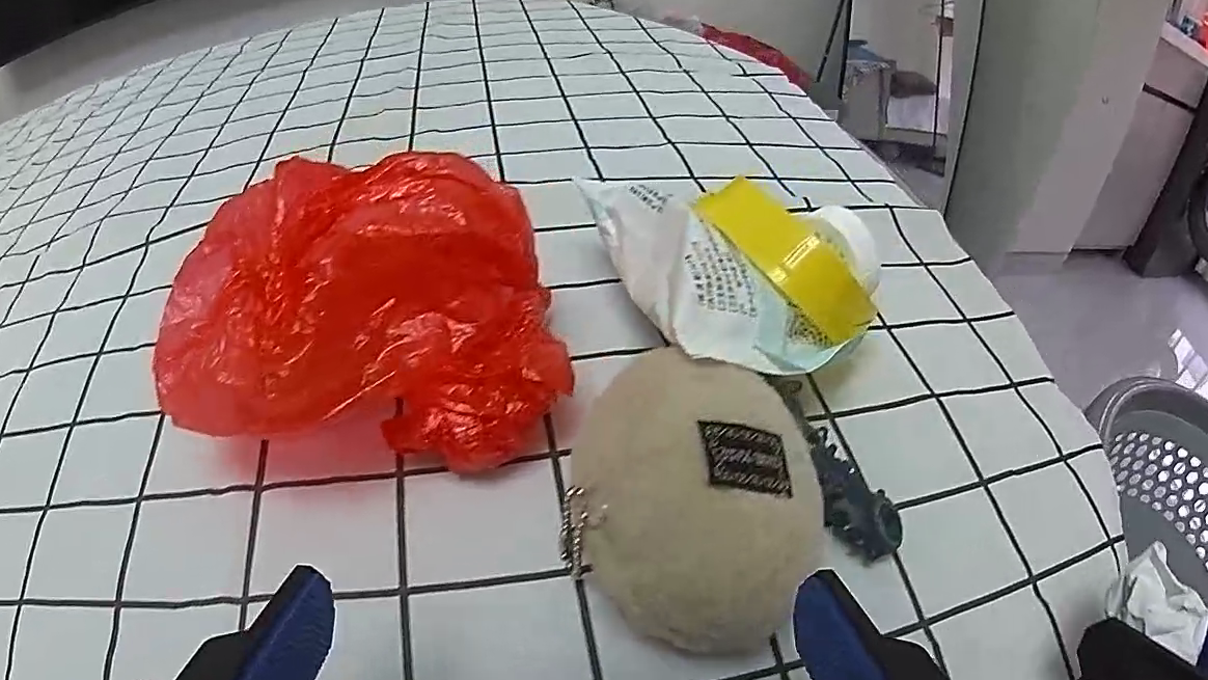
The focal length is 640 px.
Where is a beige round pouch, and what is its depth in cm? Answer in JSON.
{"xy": [694, 515], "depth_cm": 12.4}
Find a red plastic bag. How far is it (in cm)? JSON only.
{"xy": [325, 290], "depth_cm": 14.7}
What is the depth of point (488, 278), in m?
0.171
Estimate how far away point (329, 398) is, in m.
0.151
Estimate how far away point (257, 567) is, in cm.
16.3
